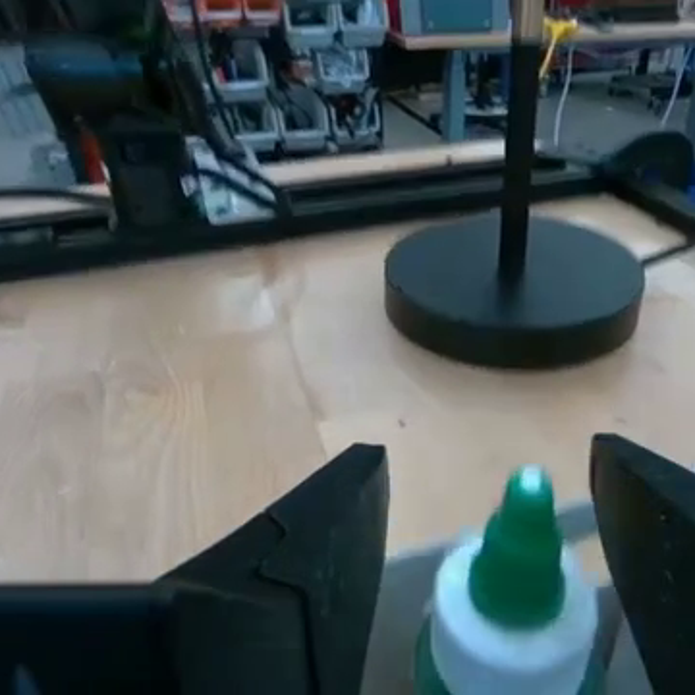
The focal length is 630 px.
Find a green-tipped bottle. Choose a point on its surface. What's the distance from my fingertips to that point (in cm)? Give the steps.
Where the fingertips would meet: at (492, 456), depth: about 10.9 cm
Green-tipped bottle: at (524, 551), depth: about 9.1 cm
Forward = object depth - fingertip depth = 9.1 - 10.9 = -1.8 cm
Right of the fingertips: about 0.3 cm
Down from the fingertips: about 1.1 cm
Straight-line distance = sqrt(forward^2 + right^2 + down^2) = sqrt((-1.8)^2 + 0.3^2 + 1.1^2) = 2.1 cm
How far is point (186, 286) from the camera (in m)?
0.399
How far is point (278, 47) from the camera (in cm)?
188.4
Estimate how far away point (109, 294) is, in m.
0.391
